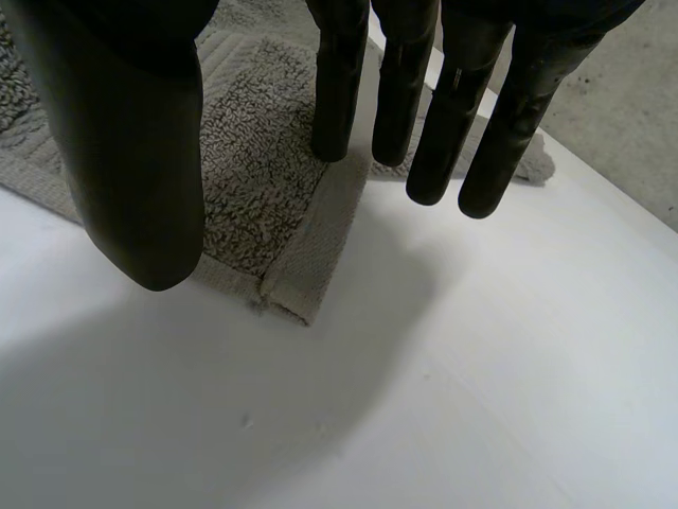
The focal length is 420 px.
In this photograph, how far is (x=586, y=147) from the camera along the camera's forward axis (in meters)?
0.562

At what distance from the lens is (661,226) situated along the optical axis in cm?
51.1

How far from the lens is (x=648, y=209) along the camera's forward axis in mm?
540

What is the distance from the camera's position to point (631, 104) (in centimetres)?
52.1

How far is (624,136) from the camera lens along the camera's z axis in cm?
53.5

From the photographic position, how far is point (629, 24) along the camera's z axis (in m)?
0.501
